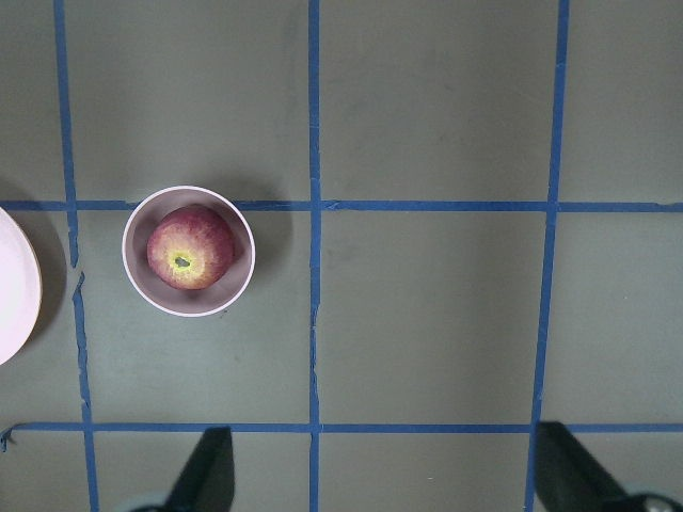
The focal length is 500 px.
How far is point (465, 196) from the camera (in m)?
0.496
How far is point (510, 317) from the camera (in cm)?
51.6
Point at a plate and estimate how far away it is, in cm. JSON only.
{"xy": [22, 287], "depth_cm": 50.3}
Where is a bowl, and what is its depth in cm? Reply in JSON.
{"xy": [184, 303], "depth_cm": 47.5}
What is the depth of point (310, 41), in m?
0.471
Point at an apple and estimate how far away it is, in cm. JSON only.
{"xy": [190, 248], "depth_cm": 44.4}
